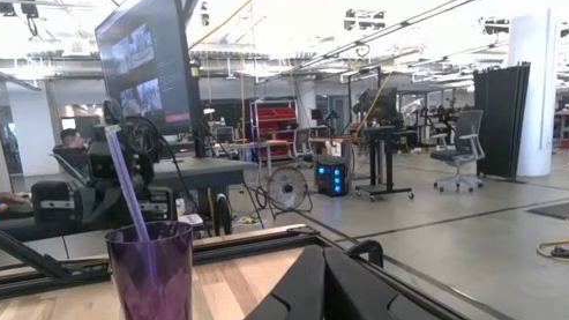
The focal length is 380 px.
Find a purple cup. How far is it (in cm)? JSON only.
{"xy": [151, 265], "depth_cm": 36.7}
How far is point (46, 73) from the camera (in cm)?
529.2
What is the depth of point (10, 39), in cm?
516.5
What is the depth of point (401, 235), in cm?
342.1
